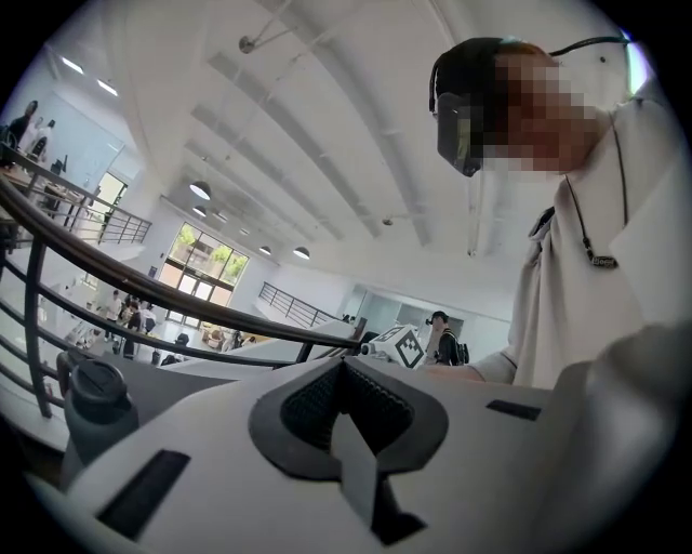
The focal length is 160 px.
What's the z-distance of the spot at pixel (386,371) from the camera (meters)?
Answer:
0.085 m.
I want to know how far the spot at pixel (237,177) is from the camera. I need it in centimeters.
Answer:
294.4 cm.
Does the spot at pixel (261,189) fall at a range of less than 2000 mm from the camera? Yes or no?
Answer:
No.
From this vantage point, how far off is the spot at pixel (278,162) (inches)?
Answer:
99.5 in.
